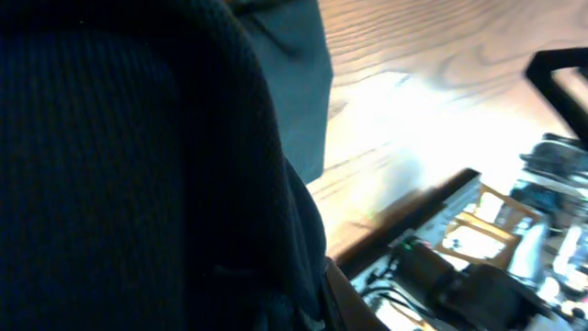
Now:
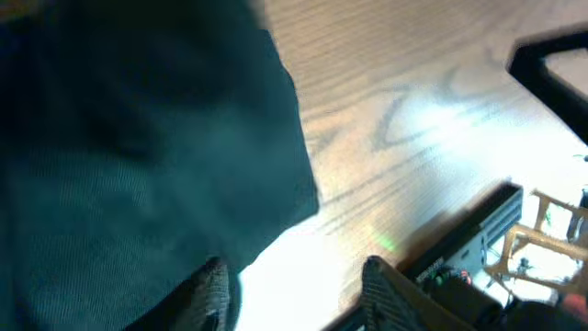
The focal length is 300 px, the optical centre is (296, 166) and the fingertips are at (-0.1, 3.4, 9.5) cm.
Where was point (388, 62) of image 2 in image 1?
[400, 43]
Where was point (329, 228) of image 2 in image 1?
[324, 193]
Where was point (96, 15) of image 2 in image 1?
out of view
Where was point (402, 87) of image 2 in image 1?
[406, 69]
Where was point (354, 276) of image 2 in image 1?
[337, 238]
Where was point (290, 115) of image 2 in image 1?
[326, 85]
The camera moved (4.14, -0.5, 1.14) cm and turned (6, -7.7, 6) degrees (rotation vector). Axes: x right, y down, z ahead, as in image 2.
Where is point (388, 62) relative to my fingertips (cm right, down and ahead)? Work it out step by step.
Same point in image 1: (400, 43)
Lens distortion: small
With the camera's turn undone = (400, 43) rotated by (-6, 7.7, -6) degrees = (430, 60)
Shift in x = 430 - 388 = 42 px
Pixels from centre = 430 - 296 = 134 px
Depth = (focal length * move right - pixels from centre * move ahead) / shift = (300 * 4.14 - 134 * 1.14) / 42 = (1242 - 152.76) / 42 = 1089.24 / 42 = 25.9 cm
Right of the camera = (x - centre x) * depth / focal length = (388 - 296) * 25.9 / 300 = 7.9 cm
Down from the camera = (y - centre y) * depth / focal length = (62 - 166) * 25.9 / 300 = -9.0 cm
From the fingertips = (right, down, depth) - fingertips = (7.9, -9.0, 25.9) - (-0.1, 3.4, 9.5) = (8.0, -12.4, 16.4) cm
If I closed now, would that point be between the fingertips? no
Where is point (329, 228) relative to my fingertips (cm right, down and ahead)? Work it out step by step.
Same point in image 1: (324, 193)
Lens distortion: small
With the camera's turn undone = (324, 193) rotated by (-6, 7.7, -6) degrees = (371, 221)
Shift in x = 371 - 329 = 42 px
Pixels from centre = 371 - 296 = 75 px
Depth = (focal length * move right - pixels from centre * move ahead) / shift = (300 * 4.14 - 75 * 1.14) / 42 = (1242 - 85.5) / 42 = 1156.5 / 42 = 27.5 cm
Right of the camera = (x - centre x) * depth / focal length = (329 - 296) * 27.5 / 300 = 3.0 cm
Down from the camera = (y - centre y) * depth / focal length = (228 - 166) * 27.5 / 300 = 5.7 cm
From the fingertips = (right, down, depth) - fingertips = (3.0, 5.7, 27.5) - (-0.1, 3.4, 9.5) = (3.1, 2.3, 18.0) cm
If I closed now, would that point be between the fingertips? no
